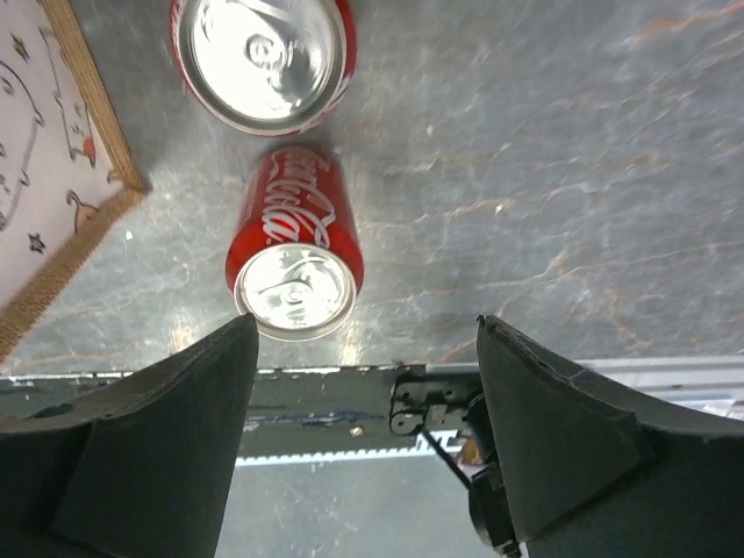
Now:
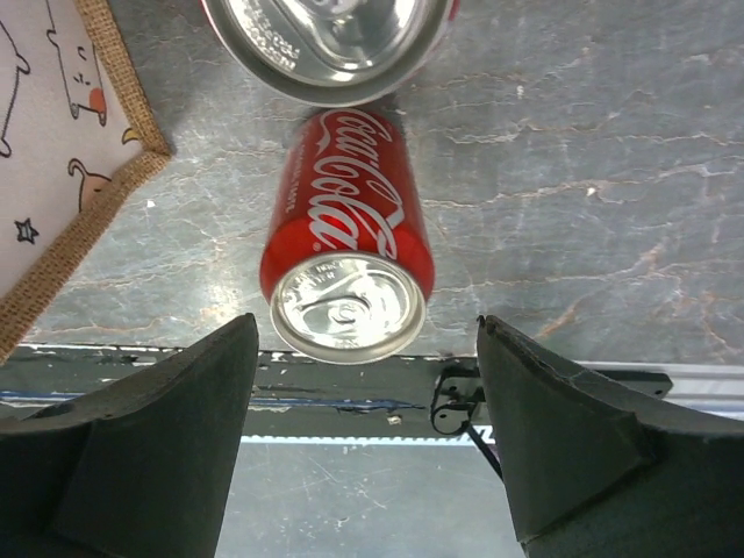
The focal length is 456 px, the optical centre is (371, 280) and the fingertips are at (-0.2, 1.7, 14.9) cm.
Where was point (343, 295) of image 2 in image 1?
[291, 279]
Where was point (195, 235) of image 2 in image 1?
[168, 262]
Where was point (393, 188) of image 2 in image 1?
[328, 200]
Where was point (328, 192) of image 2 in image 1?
[276, 204]
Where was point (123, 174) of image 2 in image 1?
[109, 206]
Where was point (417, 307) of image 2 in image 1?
[351, 289]
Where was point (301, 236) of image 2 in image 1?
[256, 235]
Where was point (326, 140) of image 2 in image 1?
[275, 170]
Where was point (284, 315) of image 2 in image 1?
[246, 301]
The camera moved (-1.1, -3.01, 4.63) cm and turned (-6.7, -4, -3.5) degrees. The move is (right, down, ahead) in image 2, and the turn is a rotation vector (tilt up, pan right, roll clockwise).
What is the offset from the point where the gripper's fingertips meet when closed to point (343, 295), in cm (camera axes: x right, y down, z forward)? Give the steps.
Match in image 1: (291, 279)
Lens distortion: small
Without the rotation = (291, 279) rotated by (6.7, 4, 3.5) degrees = (325, 222)
Disparity in y = 222 - 295 = -73 px
Pixels from centre = 222 - 280 = -58 px
Depth = (focal length · move down - pixels from centre · move ahead) / disparity = (456 · (-3.01) - (-58) · 4.63) / (-73) = (-1372.56 - (-268.54)) / (-73) = -1104.02 / (-73) = 15.1 cm
Right of the camera = (x - centre x) · depth / focal length = (343 - 371) · 15.1 / 456 = -0.9 cm
Down from the camera = (y - centre y) · depth / focal length = (295 - 280) · 15.1 / 456 = 0.5 cm
Offset = (right, down, depth) - fingertips = (-0.9, 0.5, 15.1) - (-0.2, 1.7, 14.9) = (-0.7, -1.2, 0.2) cm
Would closing now pinch that exact spot? maybe
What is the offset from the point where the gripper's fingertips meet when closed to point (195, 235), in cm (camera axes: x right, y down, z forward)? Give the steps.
Match in image 1: (168, 262)
Lens distortion: small
Without the rotation = (168, 262) rotated by (6.7, 4, 3.5) degrees = (206, 198)
Disparity in y = 198 - 235 = -37 px
Pixels from centre = 198 - 280 = -82 px
Depth = (focal length · move down - pixels from centre · move ahead) / disparity = (456 · (-3.01) - (-82) · 4.63) / (-37) = (-1372.56 - (-379.66)) / (-37) = -992.9 / (-37) = 26.8 cm
Right of the camera = (x - centre x) · depth / focal length = (195 - 371) · 26.8 / 456 = -10.3 cm
Down from the camera = (y - centre y) · depth / focal length = (235 - 280) · 26.8 / 456 = -2.6 cm
Offset = (right, down, depth) - fingertips = (-10.3, -2.6, 26.8) - (-0.2, 1.7, 14.9) = (-10.1, -4.3, 11.9) cm
Would closing now pinch that exact spot? no
